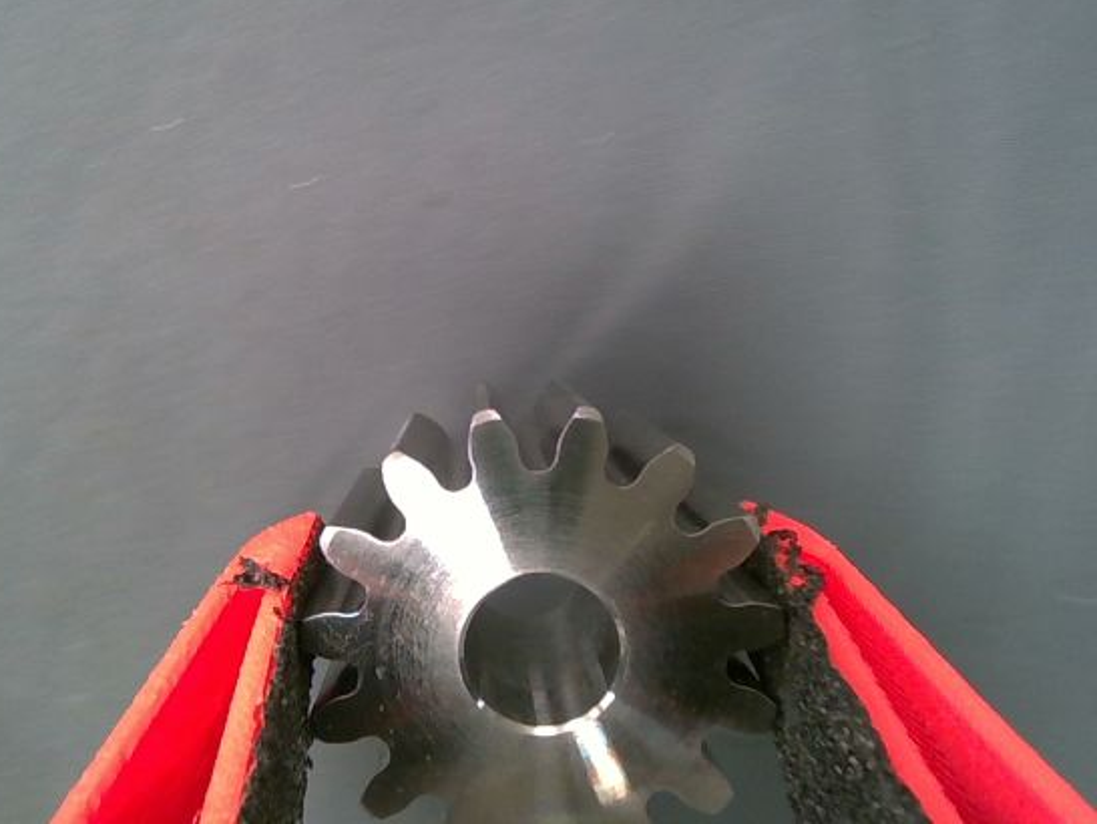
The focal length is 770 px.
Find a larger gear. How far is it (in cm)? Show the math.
Location: (545, 634)
Edges: (314, 616), (776, 609)
Apparent size = √((776 − 314)² + (616 − 609)²) = 462 px
Actual size ≈ 4.6 cm
Distance = focal length × actual size / apparent size = 770 × 4.6 / 462 = 7.7 cm
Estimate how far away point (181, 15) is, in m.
0.132
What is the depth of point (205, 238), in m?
0.135
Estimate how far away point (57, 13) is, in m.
0.130
